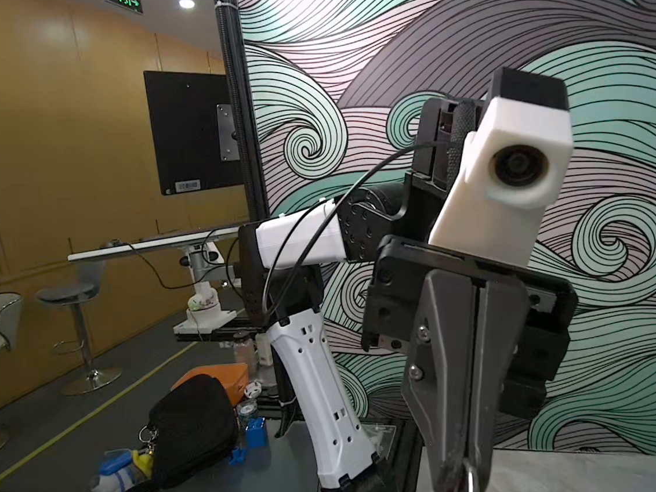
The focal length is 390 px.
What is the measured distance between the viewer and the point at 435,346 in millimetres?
145

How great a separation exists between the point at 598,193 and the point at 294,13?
1.937 ft

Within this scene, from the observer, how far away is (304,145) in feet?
2.422

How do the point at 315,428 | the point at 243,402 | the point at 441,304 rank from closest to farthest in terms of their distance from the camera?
the point at 441,304, the point at 315,428, the point at 243,402

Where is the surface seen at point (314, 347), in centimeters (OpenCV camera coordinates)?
(-1.3, 12.1, 50.3)

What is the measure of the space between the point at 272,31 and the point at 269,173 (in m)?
0.232

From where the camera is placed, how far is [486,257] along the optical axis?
172 mm

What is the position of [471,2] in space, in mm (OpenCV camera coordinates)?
(232, -363, 596)

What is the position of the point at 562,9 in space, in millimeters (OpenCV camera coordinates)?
(366, -342, 559)

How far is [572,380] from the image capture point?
2.177 feet

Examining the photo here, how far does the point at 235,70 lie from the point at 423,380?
70.7cm

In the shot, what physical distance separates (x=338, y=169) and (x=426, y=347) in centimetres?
59.3

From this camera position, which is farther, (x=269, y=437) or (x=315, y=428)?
(x=269, y=437)

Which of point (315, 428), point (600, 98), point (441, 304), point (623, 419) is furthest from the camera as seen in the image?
point (623, 419)

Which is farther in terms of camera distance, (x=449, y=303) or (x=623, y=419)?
(x=623, y=419)

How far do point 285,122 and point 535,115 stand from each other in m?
0.653

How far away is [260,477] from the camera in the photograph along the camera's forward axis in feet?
2.235

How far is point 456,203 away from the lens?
0.541 feet

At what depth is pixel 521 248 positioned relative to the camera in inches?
6.47

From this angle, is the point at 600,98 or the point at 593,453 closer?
the point at 600,98

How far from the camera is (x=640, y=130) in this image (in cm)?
55.5

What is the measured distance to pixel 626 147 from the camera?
0.566 m

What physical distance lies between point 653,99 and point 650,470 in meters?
0.575
